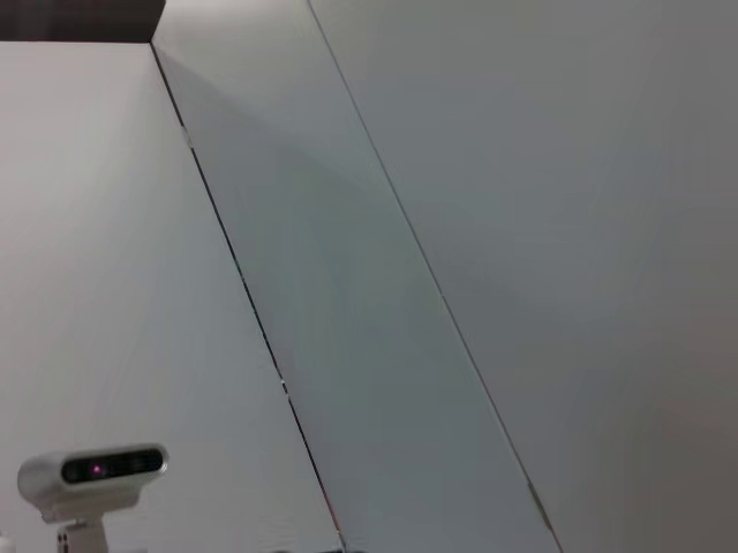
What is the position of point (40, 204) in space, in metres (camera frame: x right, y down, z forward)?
(-0.475, -0.104, 0.998)

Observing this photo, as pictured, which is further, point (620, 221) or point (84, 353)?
point (84, 353)

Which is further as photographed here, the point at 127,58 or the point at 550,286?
the point at 127,58

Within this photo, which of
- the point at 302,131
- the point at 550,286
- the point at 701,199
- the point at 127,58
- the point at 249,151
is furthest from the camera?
the point at 127,58

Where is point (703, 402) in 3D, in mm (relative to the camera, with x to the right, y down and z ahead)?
(246, 94, 531)

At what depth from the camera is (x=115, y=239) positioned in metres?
1.030

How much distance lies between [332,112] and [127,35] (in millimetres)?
2419

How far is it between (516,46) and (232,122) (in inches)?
21.74

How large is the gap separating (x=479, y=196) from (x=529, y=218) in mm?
64

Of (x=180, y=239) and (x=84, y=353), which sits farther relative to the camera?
(x=180, y=239)

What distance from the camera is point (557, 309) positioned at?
623 millimetres

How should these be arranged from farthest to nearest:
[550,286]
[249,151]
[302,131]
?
[249,151]
[302,131]
[550,286]

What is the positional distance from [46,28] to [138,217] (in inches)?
81.66

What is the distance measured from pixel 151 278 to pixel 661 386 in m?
0.734

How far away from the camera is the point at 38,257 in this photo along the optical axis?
965mm

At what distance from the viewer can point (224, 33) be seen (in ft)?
3.339

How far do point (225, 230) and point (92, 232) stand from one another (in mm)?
198

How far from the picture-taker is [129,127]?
3.675ft

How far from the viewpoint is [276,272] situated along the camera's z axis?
101.7 cm

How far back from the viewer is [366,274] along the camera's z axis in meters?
0.843

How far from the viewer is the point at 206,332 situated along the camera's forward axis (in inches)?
40.68

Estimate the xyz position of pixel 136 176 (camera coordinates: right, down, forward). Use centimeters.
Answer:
(-37.2, -15.7, 108.9)

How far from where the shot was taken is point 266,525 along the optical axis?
0.956 meters
